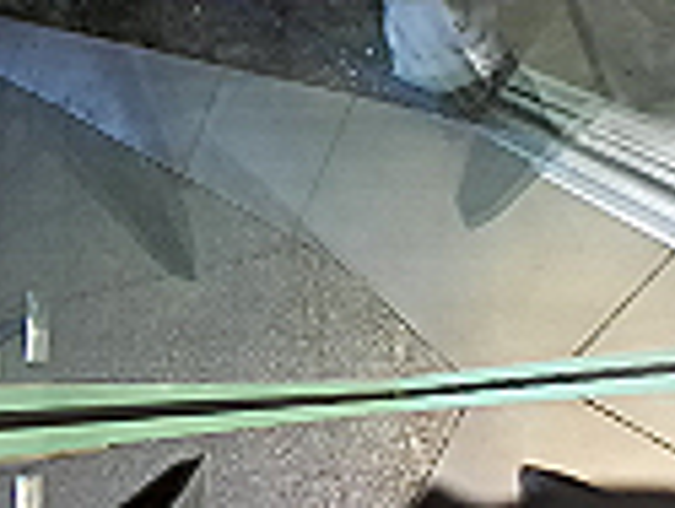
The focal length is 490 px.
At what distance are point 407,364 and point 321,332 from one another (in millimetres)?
222

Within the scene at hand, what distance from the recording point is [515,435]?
5.058 ft

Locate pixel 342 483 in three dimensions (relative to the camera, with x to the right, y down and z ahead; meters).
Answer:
(0.013, 0.668, 1.422)

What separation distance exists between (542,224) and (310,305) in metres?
0.549

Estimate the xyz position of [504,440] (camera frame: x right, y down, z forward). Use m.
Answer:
(0.514, 0.578, 1.557)

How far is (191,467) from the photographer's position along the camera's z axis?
12.1cm

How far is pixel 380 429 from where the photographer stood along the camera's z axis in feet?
4.179

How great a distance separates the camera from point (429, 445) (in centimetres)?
152.1

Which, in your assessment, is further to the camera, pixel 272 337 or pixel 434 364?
pixel 272 337

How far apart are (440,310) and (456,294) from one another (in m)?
0.049

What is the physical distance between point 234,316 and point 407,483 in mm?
739

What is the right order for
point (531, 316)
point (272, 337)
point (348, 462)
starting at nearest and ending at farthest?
point (531, 316), point (272, 337), point (348, 462)

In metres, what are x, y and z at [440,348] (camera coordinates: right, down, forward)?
(0.217, 0.203, 1.065)

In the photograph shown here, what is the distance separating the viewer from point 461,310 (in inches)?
41.64

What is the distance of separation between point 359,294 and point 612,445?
0.864 m

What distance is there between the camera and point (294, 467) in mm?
1384

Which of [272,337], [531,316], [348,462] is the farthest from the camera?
[348,462]

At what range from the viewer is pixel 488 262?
3.477 ft

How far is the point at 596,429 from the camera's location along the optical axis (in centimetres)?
143.6

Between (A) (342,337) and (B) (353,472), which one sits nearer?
(A) (342,337)

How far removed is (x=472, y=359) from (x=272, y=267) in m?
0.535

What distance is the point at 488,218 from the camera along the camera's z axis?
105.2 centimetres

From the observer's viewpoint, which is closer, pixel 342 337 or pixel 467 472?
pixel 342 337
